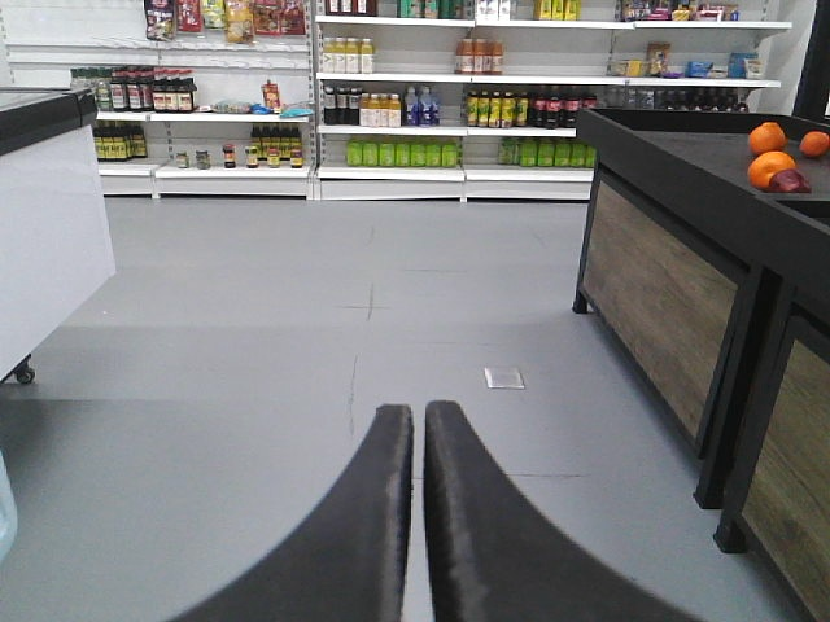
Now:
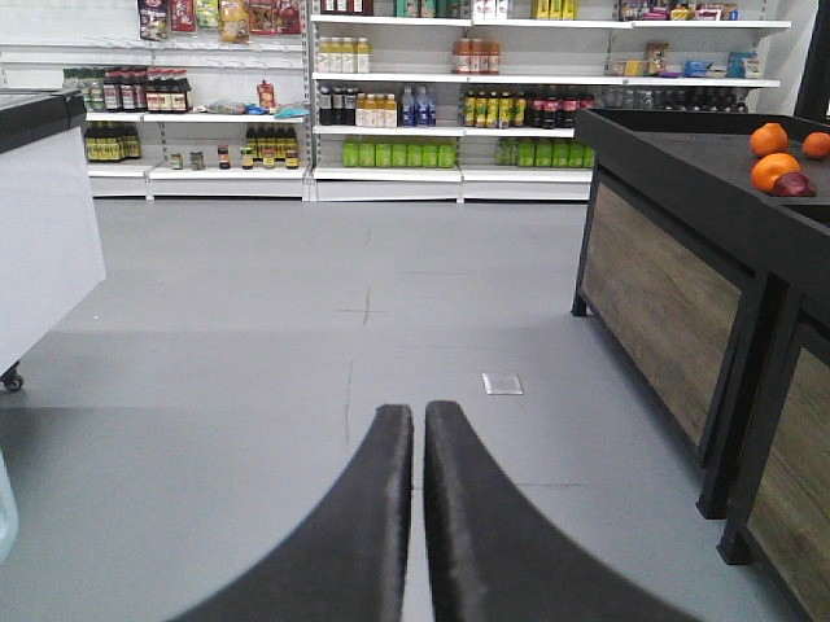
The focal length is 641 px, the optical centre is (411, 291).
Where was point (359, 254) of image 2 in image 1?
[363, 252]
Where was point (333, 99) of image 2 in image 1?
[338, 98]
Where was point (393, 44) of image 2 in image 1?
[397, 45]
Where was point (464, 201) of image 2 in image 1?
[468, 200]
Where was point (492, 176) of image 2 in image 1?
[494, 176]
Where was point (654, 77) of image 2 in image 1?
[655, 77]
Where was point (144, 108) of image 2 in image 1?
[150, 107]
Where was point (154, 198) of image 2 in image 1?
[161, 197]
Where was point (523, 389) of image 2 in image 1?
[524, 383]
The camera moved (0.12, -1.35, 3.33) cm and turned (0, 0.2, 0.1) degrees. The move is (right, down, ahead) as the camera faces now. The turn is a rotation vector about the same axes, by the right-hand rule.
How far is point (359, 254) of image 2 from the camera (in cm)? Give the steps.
Match in image 1: (363, 252)
Lens distortion: small
Corrected for the turn = (363, 252) rotated by (0, -0.2, -0.1) degrees = (361, 252)
Shift in x = 361 - 359 = 2 px, too small to triangulate
Depth by eye ~ 304.5 cm
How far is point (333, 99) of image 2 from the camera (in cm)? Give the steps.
Match in image 1: (338, 98)
Lens distortion: small
Corrected for the turn = (338, 98) rotated by (0, -0.2, -0.1) degrees = (335, 98)
Shift in x = 335 - 333 = 2 px, too small to triangulate
Depth by eye ~ 381.6 cm
